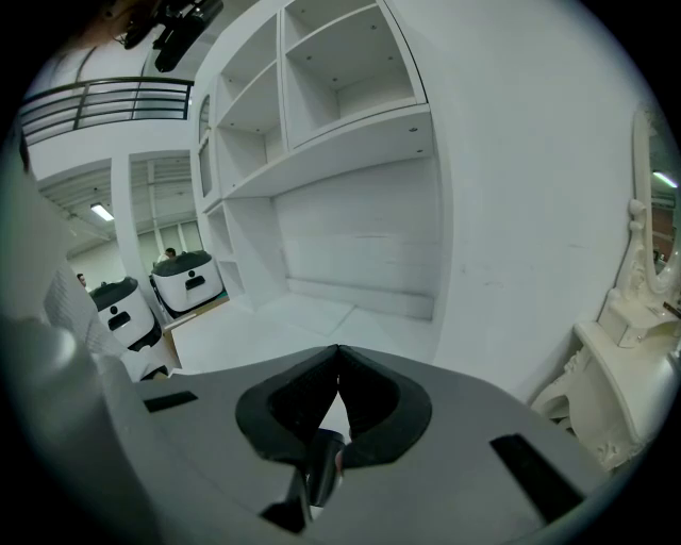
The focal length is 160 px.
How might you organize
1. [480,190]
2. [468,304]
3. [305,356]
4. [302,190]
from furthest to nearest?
[302,190] > [468,304] > [480,190] > [305,356]

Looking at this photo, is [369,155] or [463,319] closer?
[369,155]

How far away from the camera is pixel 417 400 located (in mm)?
50

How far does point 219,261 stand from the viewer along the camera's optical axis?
0.68m

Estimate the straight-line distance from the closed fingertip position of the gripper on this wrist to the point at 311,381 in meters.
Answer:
0.03

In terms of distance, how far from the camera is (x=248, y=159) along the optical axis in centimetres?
54.2

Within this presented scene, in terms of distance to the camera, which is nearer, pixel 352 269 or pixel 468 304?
pixel 468 304

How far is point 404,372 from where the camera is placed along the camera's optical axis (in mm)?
72

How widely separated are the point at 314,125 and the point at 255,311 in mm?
720

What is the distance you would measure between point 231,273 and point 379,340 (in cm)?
78.3

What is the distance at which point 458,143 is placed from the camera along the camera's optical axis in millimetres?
305

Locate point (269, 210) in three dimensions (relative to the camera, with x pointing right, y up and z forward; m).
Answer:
(-0.325, 0.270, 0.669)

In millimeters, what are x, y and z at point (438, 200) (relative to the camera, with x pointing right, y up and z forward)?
(264, 188, 378)

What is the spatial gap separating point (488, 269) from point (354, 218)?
0.44 metres

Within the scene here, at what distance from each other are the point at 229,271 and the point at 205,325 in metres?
0.29

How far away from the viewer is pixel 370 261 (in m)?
0.54

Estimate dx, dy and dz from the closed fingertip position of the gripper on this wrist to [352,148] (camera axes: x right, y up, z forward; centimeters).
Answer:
(3.1, 31.1, 18.8)

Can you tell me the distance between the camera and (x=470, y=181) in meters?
0.33

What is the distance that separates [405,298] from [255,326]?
1.844 ft

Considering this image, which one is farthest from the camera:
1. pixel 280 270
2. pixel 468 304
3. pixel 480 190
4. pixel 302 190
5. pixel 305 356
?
pixel 280 270

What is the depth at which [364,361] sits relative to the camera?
8.5 cm

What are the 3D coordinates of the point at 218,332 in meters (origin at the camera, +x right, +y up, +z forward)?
(-0.497, -0.254, 0.534)

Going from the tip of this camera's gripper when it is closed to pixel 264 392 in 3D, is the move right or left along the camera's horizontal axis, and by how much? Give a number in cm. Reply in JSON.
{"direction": "left", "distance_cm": 2.6}

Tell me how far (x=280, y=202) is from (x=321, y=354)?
0.72 m

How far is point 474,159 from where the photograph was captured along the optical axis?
300mm

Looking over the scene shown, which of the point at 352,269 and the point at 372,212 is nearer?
the point at 372,212

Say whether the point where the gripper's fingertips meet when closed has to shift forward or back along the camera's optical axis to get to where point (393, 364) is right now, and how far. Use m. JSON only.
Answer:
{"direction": "back", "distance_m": 0.027}
